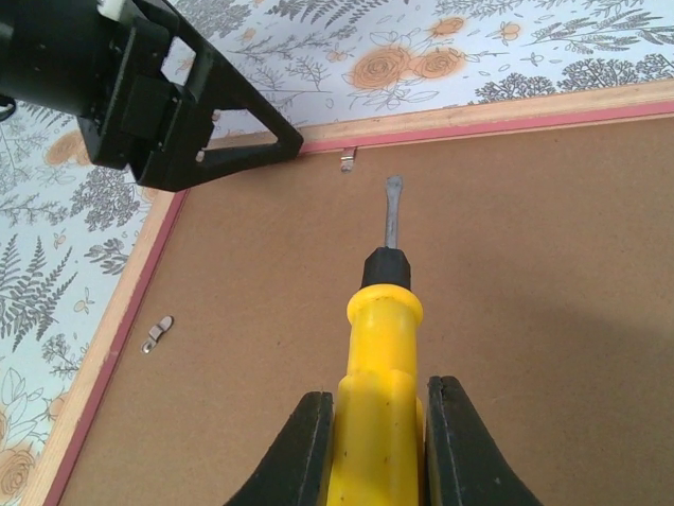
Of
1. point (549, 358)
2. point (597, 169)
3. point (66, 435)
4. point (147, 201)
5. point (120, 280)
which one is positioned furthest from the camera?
point (147, 201)

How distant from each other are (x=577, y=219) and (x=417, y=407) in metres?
0.151

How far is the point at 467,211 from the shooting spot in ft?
0.728

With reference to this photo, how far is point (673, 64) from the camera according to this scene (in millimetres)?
237

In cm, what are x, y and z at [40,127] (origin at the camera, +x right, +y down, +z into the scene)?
(-28.7, -12.1, 44.7)

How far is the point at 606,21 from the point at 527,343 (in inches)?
8.43

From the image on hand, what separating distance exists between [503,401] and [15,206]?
0.407 meters

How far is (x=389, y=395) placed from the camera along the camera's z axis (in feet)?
0.295

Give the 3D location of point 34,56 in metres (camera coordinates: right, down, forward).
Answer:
(-0.121, -0.078, 0.184)

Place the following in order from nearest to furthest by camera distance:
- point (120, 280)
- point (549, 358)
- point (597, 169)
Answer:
point (549, 358) → point (597, 169) → point (120, 280)

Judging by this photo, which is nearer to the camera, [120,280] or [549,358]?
[549,358]

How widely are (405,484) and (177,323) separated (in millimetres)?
199

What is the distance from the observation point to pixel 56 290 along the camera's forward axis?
311 mm

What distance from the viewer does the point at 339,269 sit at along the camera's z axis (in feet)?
0.752

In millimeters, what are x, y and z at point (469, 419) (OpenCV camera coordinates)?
(22, 27, 73)

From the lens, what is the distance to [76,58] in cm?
19.2

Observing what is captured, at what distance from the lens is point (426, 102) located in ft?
0.933

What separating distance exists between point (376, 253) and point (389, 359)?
3.8cm

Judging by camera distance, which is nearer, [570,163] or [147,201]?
[570,163]

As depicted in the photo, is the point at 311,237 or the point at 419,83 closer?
the point at 311,237

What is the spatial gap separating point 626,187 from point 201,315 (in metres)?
0.218

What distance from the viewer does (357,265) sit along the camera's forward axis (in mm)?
227

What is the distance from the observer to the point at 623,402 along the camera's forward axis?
6.30 inches
